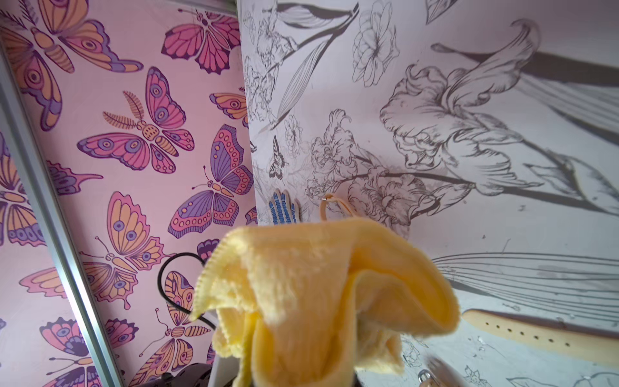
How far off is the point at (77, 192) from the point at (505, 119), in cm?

Just about 66.4 centimetres.

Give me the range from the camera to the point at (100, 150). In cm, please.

Roughly 44.6 centimetres.

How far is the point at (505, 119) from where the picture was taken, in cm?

Depth: 14.0 centimetres.

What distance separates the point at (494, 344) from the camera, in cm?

Depth: 16.8 centimetres.

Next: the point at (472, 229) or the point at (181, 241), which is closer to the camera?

Closer: the point at (472, 229)

